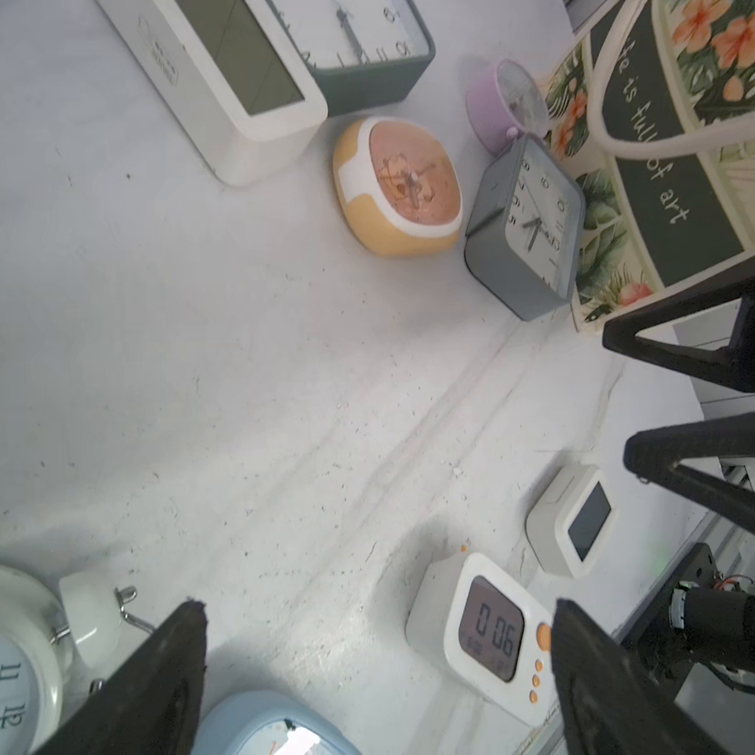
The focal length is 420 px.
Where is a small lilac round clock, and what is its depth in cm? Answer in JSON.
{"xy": [508, 99], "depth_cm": 40.6}
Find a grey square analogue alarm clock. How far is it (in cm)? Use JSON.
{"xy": [525, 229], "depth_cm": 36.5}
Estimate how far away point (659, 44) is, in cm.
35.6
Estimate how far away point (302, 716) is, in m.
0.189
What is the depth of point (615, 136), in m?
0.386
